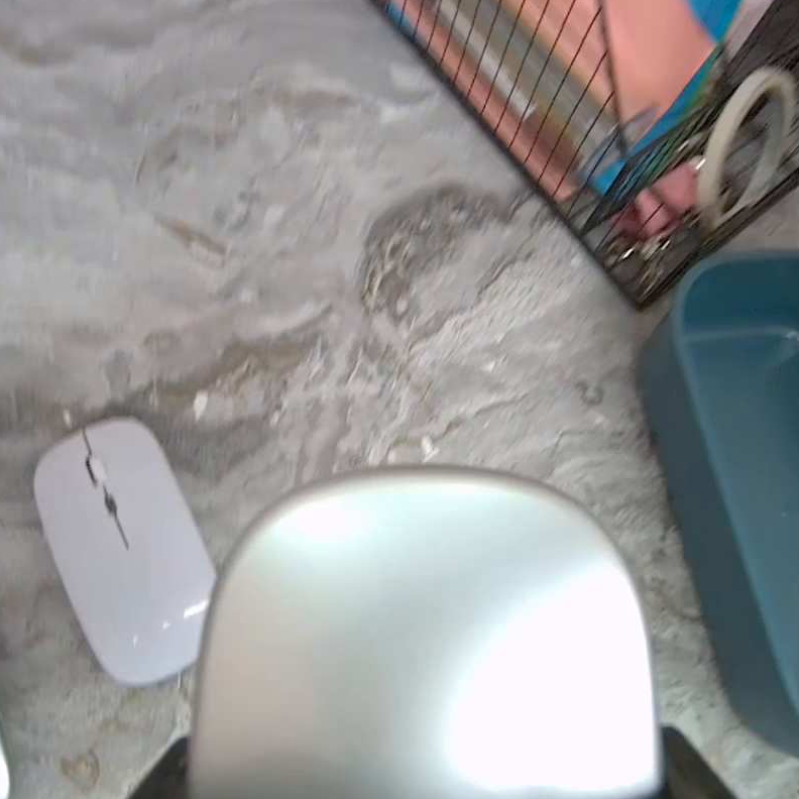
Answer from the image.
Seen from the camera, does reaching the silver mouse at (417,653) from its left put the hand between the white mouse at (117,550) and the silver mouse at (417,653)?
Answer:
yes
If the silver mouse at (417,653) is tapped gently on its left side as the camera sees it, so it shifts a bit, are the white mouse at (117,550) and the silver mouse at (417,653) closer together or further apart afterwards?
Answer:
further apart
